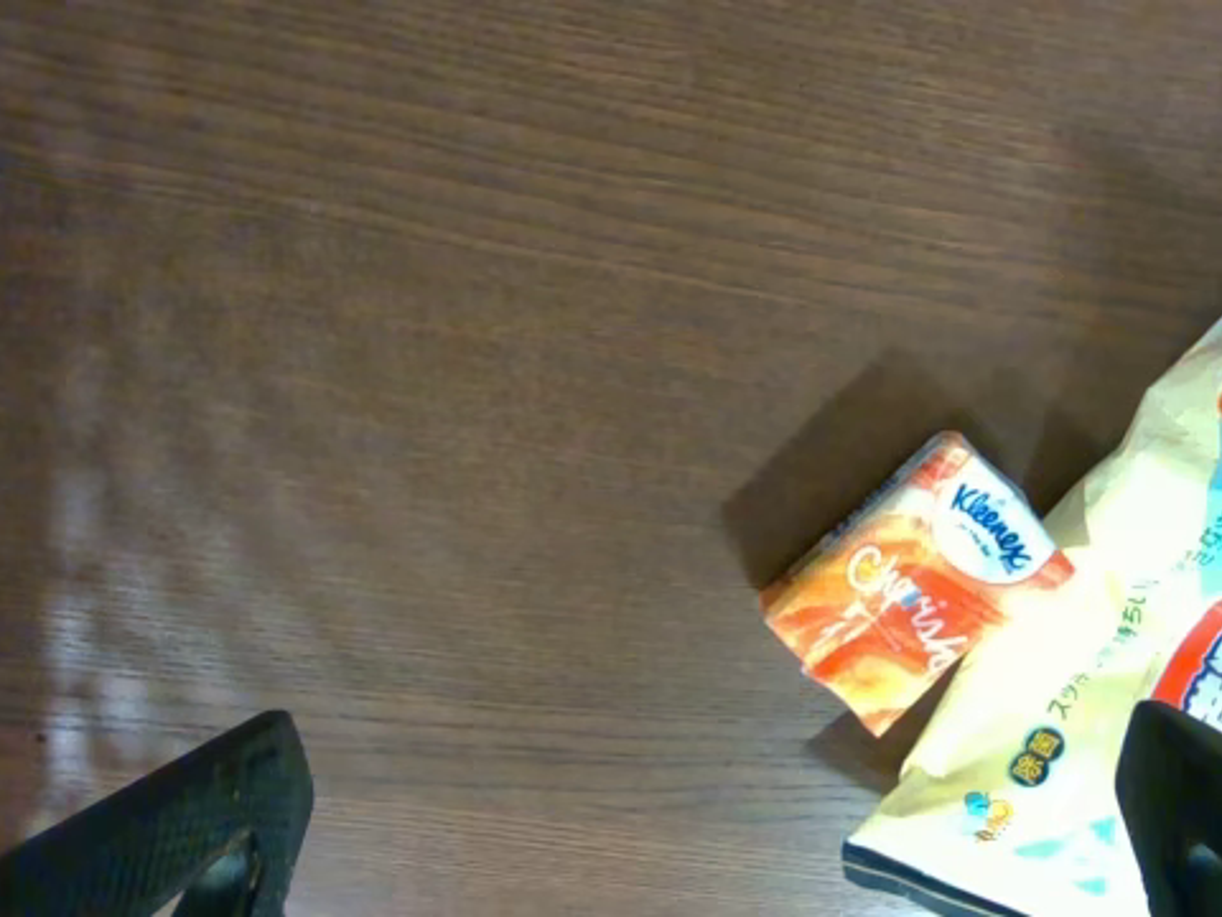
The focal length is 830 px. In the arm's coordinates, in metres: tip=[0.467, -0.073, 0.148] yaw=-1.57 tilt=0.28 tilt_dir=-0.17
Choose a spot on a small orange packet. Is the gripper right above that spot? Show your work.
Small orange packet: pixel (884, 602)
Where the gripper would land: (691, 479)
Gap right in the picture: about 0.053 m
Gap up in the picture: about -0.028 m
Picture right, in the arm's axes = (cos(yaw), sin(yaw)) = (cos(-1.57), sin(-1.57)) = (0.001, -1.000)
Picture up, in the arm's axes = (-sin(yaw), cos(yaw)) = (1.000, 0.001)
Move = gap right * picture right + gap up * picture up = 0.053 * (0.001, -1.000) + (-0.028) * (1.000, 0.001) = (-0.028, -0.053) m
New position = tip + move = (0.467, -0.073) + (-0.028, -0.053) = (0.439, -0.126) m
Distance to move = sqrt((-0.028)^2 + (-0.053)^2) = 0.060 m
Lined up (within 0.02 m)? 0.060 >= 0.02, so no
